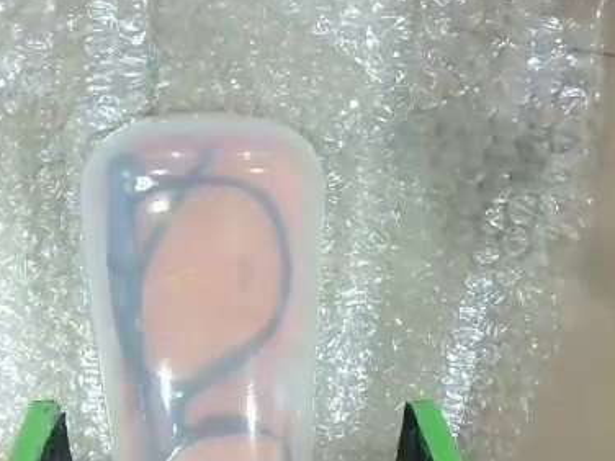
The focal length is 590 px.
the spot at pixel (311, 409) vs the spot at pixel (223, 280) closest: The spot at pixel (223, 280)
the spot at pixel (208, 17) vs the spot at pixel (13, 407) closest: The spot at pixel (208, 17)
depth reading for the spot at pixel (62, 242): 0.159 m
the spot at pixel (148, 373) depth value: 0.155 m
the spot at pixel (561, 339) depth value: 0.174 m
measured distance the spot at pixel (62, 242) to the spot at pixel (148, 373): 0.044 m
